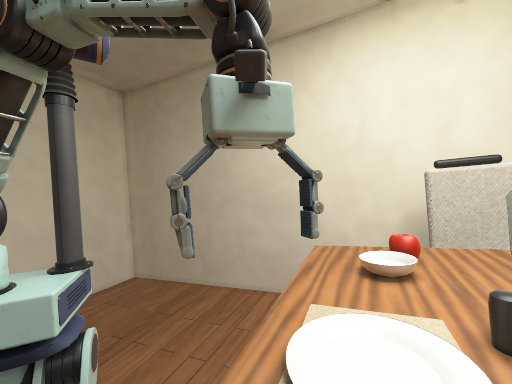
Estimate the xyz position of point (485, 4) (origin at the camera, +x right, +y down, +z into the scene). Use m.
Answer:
(1.804, -1.474, 1.834)

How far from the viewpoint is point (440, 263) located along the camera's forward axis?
2.897 feet

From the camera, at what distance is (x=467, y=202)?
60.41 inches

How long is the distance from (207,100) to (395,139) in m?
2.30

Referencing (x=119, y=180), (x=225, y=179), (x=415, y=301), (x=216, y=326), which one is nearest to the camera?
(x=415, y=301)

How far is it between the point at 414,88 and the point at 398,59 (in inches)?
11.90

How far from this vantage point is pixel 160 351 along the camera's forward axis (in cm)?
172.0

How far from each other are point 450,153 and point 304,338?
2.21 meters

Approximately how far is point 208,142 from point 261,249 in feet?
8.16

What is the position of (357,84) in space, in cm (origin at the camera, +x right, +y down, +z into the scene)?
(96.3, -102.0, 221.3)

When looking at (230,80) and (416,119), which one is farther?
(416,119)

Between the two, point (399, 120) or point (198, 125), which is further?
point (198, 125)

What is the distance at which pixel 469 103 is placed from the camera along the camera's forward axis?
1.89 metres

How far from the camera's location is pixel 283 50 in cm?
249.3

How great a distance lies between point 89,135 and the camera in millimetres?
3035

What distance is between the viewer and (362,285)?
2.422 ft

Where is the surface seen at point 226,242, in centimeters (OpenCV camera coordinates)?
(-35.8, 61.3, 283.1)

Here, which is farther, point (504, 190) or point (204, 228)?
point (204, 228)

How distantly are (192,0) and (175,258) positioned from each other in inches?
128.79

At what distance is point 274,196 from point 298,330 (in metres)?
2.10

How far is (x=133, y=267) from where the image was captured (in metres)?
3.48

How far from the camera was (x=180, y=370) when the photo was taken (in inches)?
59.63

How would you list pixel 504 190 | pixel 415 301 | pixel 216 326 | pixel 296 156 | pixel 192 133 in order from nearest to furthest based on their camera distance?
pixel 296 156
pixel 415 301
pixel 504 190
pixel 216 326
pixel 192 133
